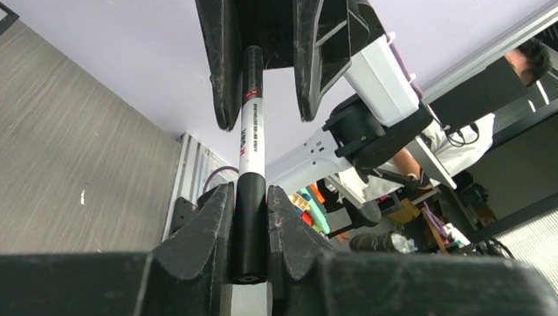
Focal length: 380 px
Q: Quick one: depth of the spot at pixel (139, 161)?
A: 71.4 cm.
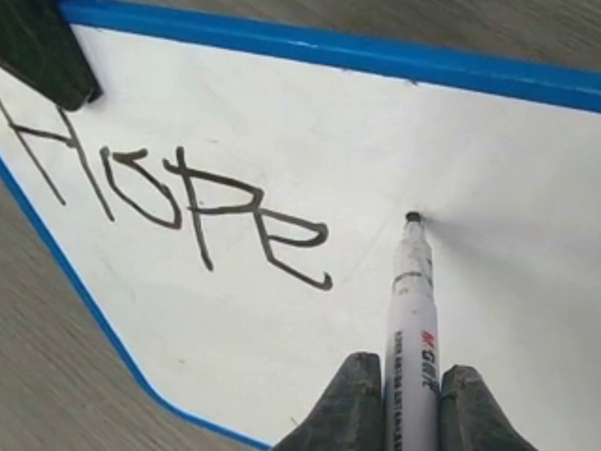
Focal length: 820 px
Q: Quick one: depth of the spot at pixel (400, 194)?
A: 18.8 cm.
